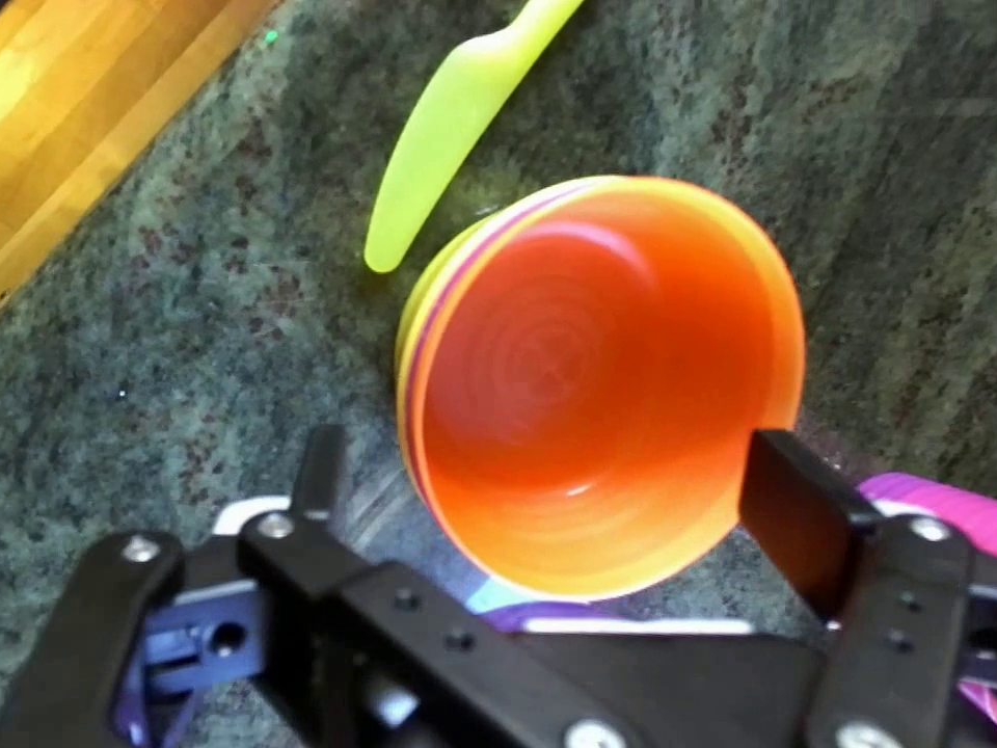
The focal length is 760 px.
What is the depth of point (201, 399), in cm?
23.9
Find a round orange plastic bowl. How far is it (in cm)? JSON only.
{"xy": [604, 346], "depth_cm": 26.5}
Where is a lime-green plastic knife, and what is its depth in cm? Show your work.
Location: (480, 74)
Endpoints: (421, 95), (480, 137)
Span in pixels = sqrt((480 - 421)**2 + (137 - 95)**2) = 72 px
Physical span ~ 2.2 cm
Distance = focal length * physical span / span in pixels = 760 * 2.2 / 72 = 23.2 cm
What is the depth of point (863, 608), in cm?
9.0
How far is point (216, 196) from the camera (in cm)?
22.3
